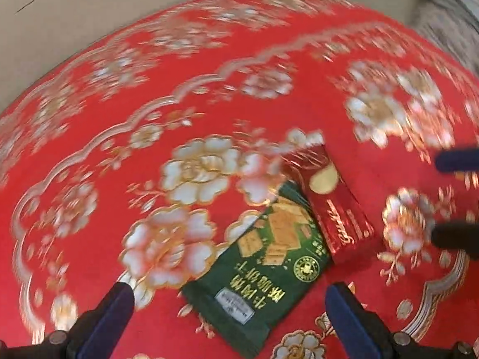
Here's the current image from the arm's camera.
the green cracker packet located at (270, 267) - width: 4.7 cm
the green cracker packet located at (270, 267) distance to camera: 13.0 cm
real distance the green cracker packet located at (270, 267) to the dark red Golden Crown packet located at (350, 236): 4.8 cm
